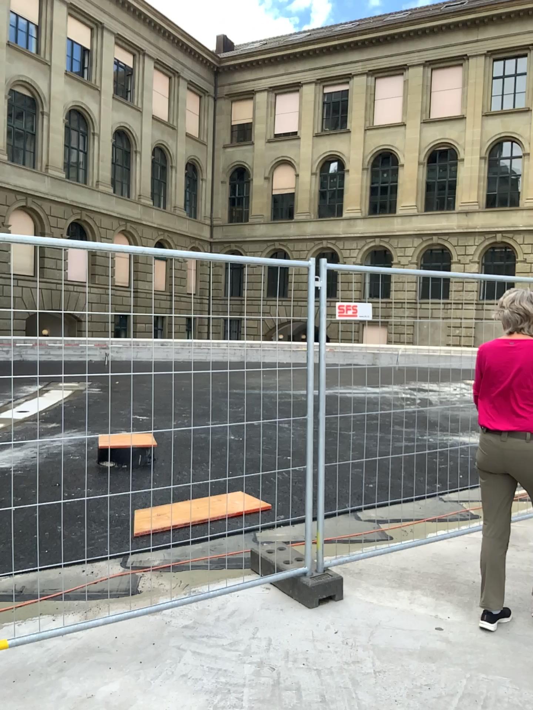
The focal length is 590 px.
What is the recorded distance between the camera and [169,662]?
2.76 m

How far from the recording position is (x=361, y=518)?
4.78 meters

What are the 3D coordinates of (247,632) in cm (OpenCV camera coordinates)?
(-11, 144, 305)

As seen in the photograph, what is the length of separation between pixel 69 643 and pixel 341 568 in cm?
174

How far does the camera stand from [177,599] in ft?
11.0

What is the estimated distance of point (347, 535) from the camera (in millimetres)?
4453

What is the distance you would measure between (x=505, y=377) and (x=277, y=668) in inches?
71.6

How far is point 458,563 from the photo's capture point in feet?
12.9

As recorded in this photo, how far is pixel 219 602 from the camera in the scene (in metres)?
3.37

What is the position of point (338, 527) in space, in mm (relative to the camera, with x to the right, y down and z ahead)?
(553, 1355, 4605)

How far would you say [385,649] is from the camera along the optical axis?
2898 mm

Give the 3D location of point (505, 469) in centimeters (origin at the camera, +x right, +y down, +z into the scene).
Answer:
(123, 60, 307)

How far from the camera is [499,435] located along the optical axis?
3.11m

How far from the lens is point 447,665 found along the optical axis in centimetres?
276
